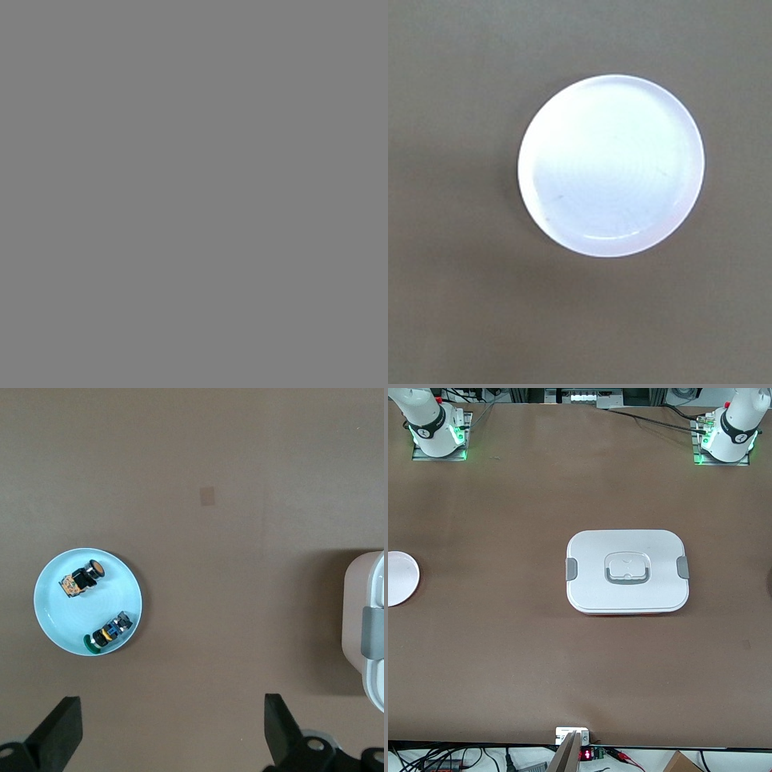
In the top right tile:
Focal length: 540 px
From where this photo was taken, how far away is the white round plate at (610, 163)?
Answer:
56.7cm from the camera.
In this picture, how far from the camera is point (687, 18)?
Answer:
I'd estimate 54.5cm.
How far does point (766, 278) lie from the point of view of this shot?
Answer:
About 61.7cm from the camera.
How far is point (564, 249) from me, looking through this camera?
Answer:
Point (564, 249) sits about 59.0cm away.
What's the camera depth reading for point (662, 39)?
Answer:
Roughly 54.7cm.
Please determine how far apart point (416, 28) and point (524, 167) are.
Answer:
About 17.3cm.
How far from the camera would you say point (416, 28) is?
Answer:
Somewhere near 52.3cm.
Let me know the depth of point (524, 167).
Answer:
About 55.1cm from the camera.
